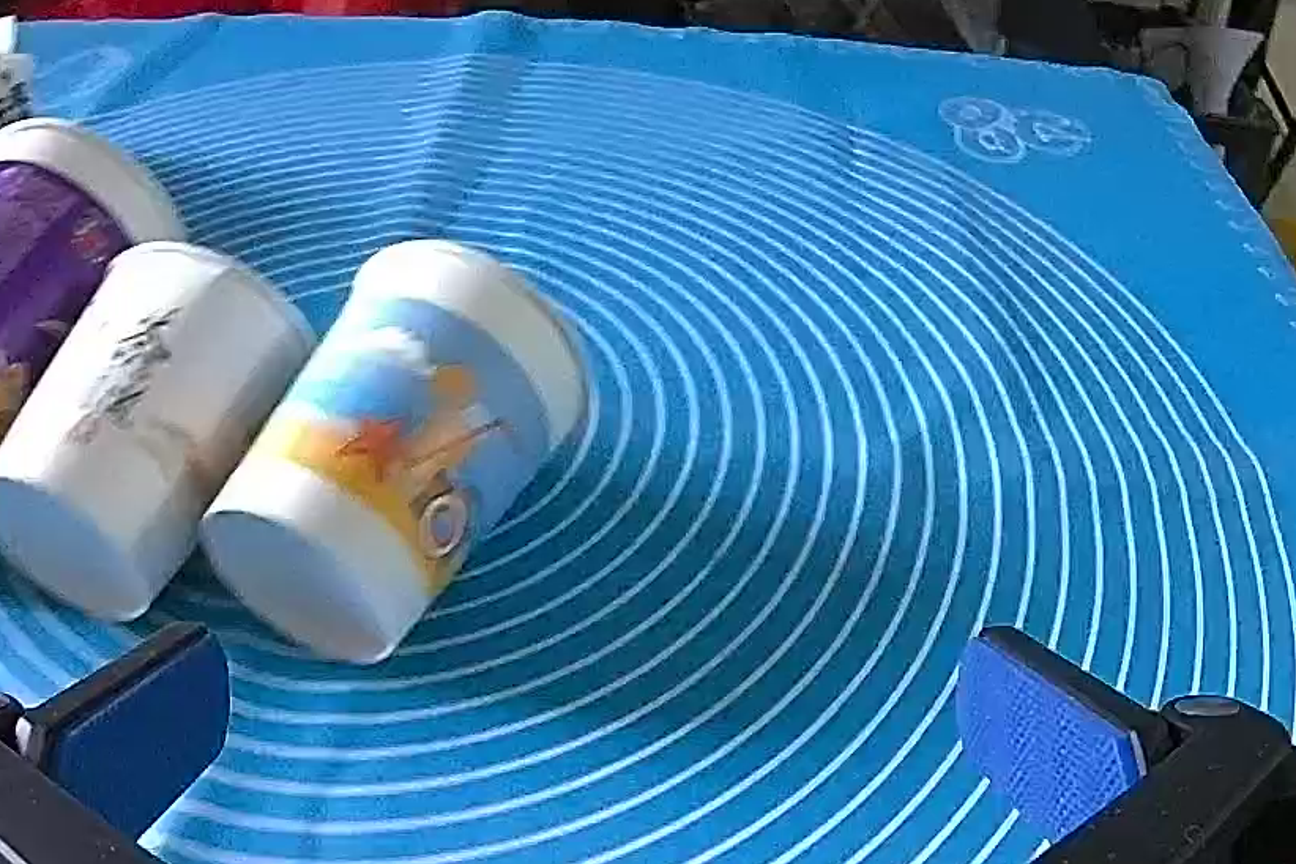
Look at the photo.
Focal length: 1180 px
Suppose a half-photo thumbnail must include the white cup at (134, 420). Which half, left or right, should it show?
Left
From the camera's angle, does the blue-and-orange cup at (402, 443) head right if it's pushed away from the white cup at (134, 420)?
Yes
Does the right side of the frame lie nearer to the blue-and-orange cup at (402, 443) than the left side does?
No
